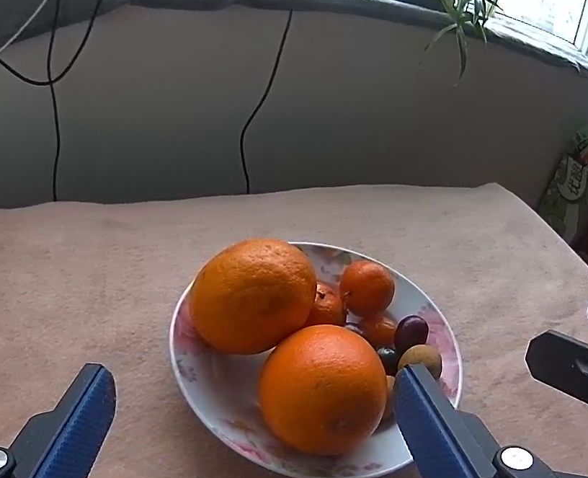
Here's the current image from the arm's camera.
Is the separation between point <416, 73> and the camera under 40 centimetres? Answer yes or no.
No.
